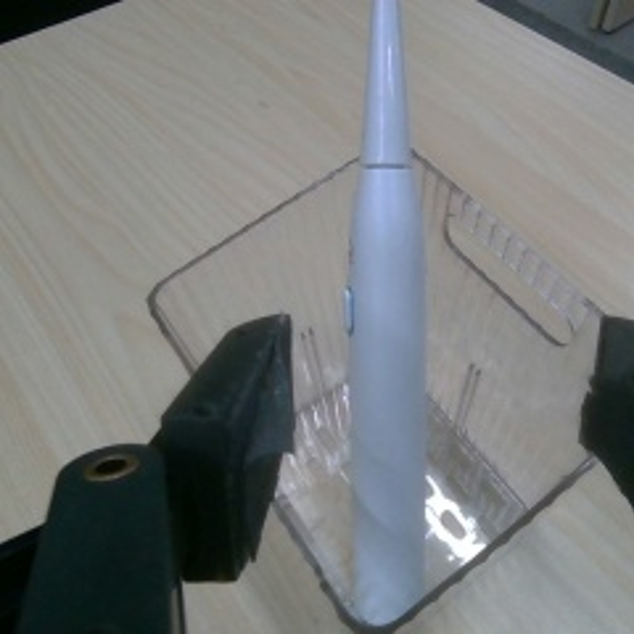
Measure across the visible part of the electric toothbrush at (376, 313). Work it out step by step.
True span ~ 2.0 cm
Endpoints: (347, 313), (423, 313)
Apparent span = 423 - 347 = 76 px
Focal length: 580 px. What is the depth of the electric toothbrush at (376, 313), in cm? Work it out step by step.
Distance from the camera = focal length * true span / apparent span = 580 * 2.0 / 76 = 15.3 cm
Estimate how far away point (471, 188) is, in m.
0.329
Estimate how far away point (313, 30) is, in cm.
41.9
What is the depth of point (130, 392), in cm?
25.6
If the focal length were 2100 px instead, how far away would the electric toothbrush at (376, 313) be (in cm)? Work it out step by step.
Distance from the camera = focal length * true span / apparent span = 2100 * 2.0 / 76 = 55.3 cm
